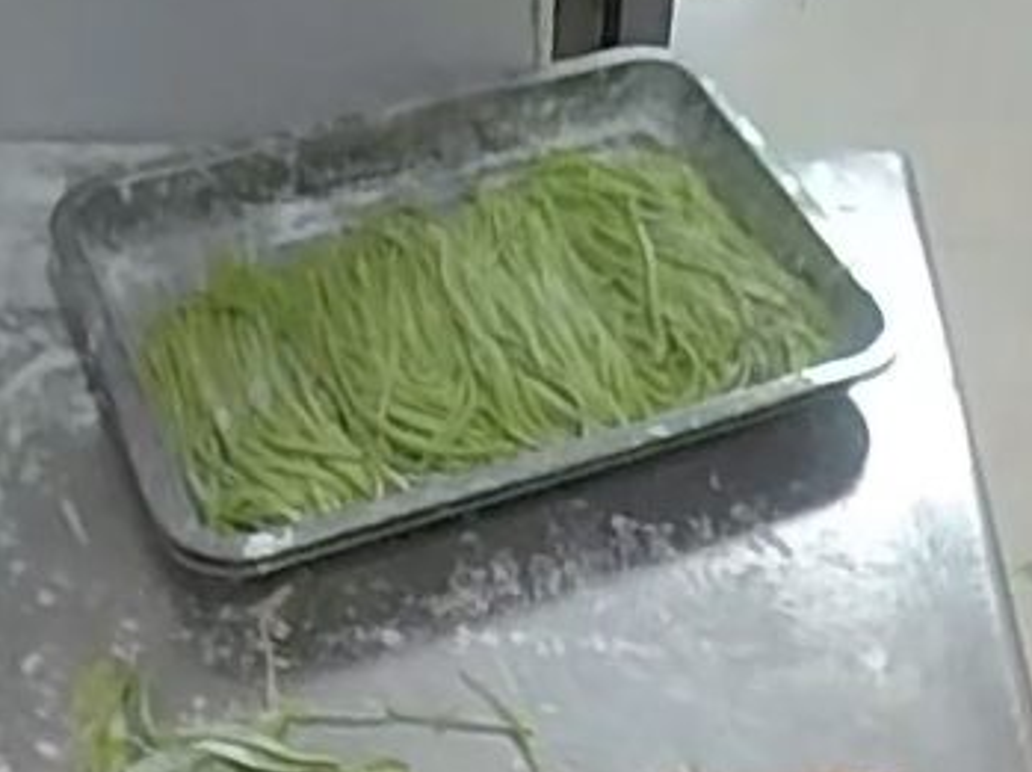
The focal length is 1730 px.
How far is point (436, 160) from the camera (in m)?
0.884
